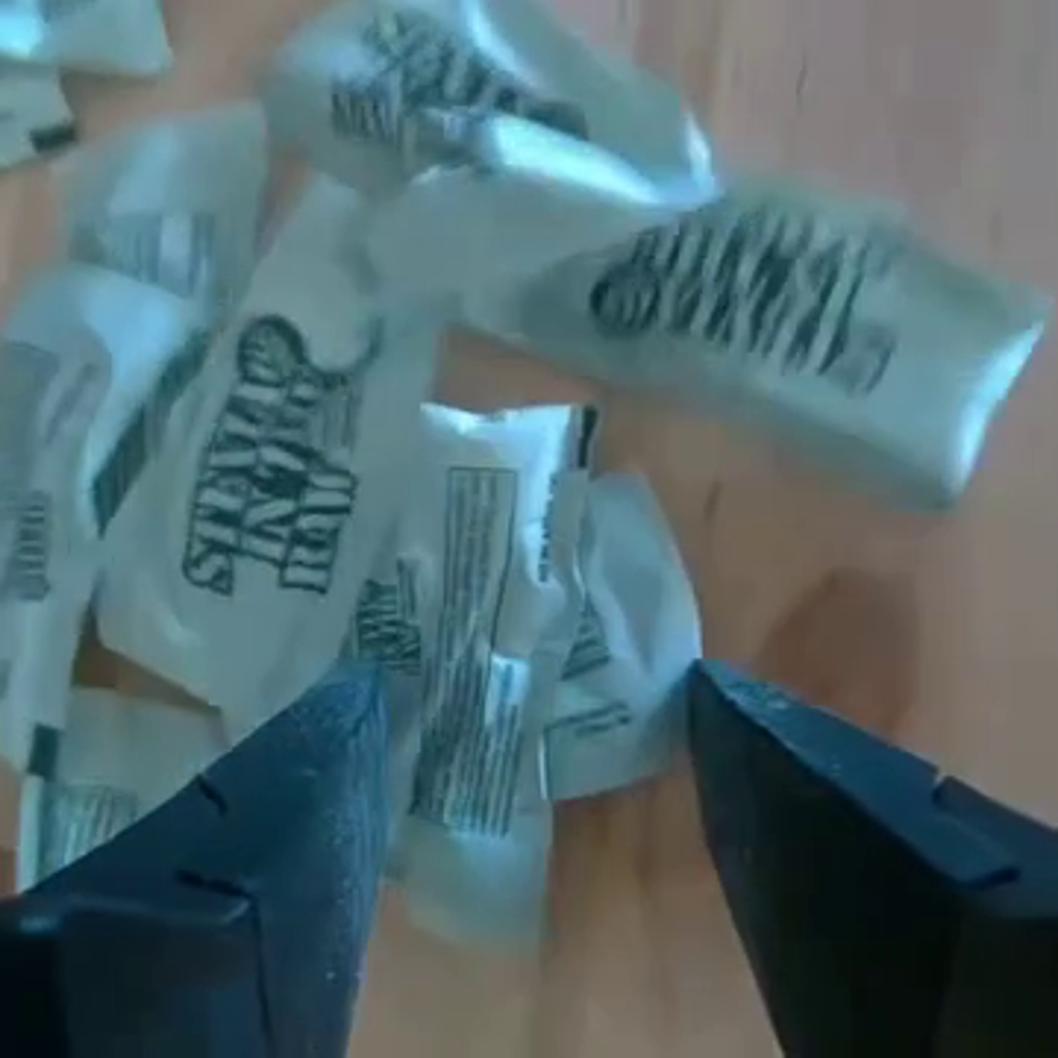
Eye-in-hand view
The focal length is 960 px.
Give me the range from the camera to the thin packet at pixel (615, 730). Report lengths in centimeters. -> 10.9 cm
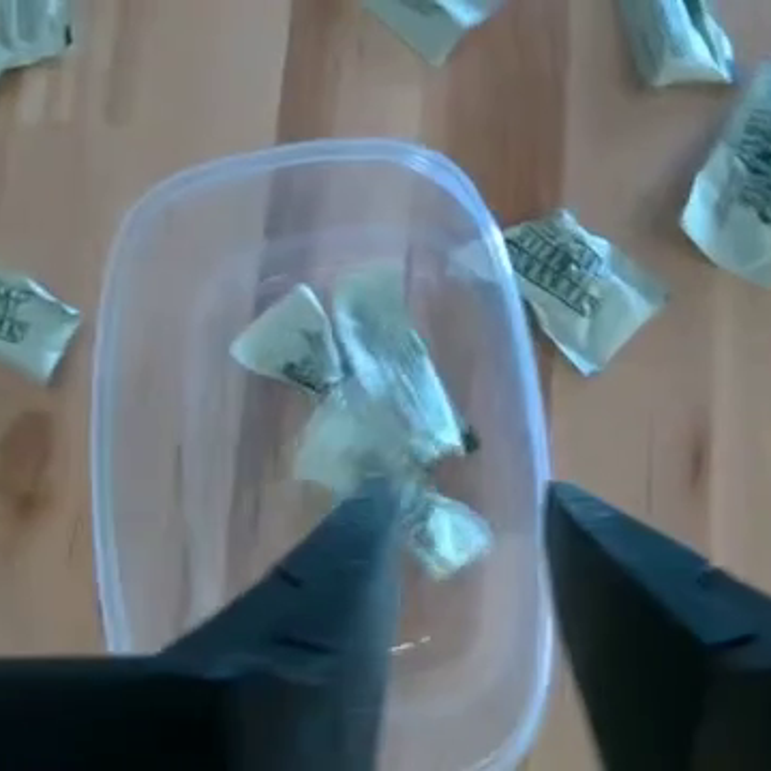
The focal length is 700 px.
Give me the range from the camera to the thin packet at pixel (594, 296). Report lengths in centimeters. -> 19.3 cm
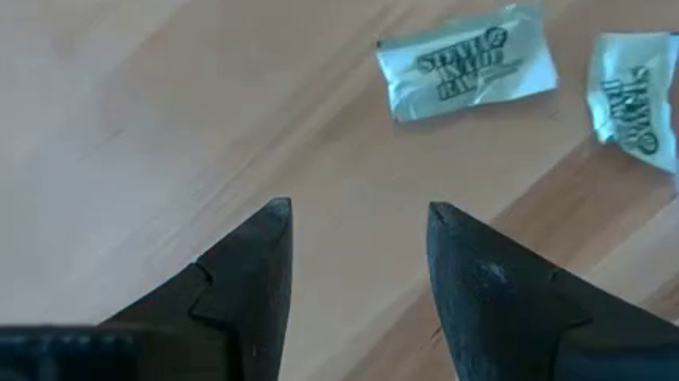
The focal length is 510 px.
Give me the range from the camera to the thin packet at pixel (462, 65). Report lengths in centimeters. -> 17.9 cm
